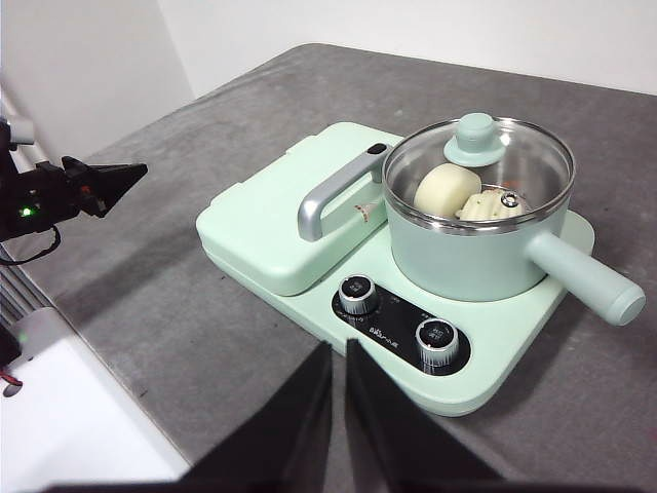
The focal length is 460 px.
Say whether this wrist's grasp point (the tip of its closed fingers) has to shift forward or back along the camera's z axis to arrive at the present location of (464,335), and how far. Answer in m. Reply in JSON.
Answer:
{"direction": "forward", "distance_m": 0.255}

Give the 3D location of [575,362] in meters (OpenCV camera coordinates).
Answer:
(0.209, 0.103, 0.408)

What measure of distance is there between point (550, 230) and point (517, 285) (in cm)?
5.5

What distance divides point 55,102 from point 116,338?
1152 mm

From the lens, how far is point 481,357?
1.197 feet

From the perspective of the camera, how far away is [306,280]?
1.432 ft

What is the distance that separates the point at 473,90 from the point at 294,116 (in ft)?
1.054

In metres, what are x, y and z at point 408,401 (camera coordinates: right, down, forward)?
(0.014, 0.030, 0.090)

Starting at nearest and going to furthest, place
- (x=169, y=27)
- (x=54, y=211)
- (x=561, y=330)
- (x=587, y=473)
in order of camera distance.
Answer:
(x=587, y=473), (x=561, y=330), (x=54, y=211), (x=169, y=27)

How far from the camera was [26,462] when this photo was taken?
424 millimetres

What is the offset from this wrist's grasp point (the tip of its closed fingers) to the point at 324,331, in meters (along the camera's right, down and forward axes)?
(-0.012, 0.047, 0.289)

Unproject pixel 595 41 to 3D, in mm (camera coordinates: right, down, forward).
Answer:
(400, -315, 717)

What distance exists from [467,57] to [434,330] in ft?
2.251

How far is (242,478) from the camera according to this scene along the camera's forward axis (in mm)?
67

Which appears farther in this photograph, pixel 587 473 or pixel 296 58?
pixel 296 58

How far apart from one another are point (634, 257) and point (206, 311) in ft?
1.516

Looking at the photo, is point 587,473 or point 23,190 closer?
point 587,473

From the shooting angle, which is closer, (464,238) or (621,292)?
(621,292)

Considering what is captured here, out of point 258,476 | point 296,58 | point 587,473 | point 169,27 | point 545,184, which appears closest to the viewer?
point 258,476

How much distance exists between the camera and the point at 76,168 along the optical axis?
0.483 meters

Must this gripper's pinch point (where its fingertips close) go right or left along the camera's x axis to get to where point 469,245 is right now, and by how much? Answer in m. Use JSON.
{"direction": "right", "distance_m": 0.102}

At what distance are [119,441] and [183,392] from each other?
6.6cm

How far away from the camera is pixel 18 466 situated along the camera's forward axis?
42.1 centimetres

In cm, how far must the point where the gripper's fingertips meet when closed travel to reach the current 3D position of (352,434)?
2.0

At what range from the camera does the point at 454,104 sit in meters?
0.785

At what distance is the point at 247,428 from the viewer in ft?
0.264

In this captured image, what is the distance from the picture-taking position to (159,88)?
1.580 m
